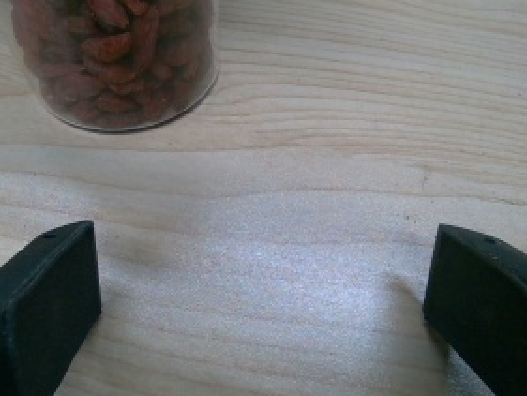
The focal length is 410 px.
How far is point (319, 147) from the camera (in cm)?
12.5
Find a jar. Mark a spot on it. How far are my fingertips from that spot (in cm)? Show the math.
Where the fingertips would meet: pixel (258, 247), depth ~ 11.2 cm
Jar: pixel (115, 47), depth ~ 10.2 cm
Forward = object depth - fingertip depth = 10.2 - 11.2 = -1.0 cm
Right of the fingertips ~ -3.7 cm
Down from the fingertips ~ -5.1 cm
Distance = sqrt(forward**2 + right**2 + down**2) = sqrt((-1.0)**2 + (-3.7)**2 + (-5.1)**2) = 6.4 cm
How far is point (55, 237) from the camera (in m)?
0.078
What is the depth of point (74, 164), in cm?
12.1
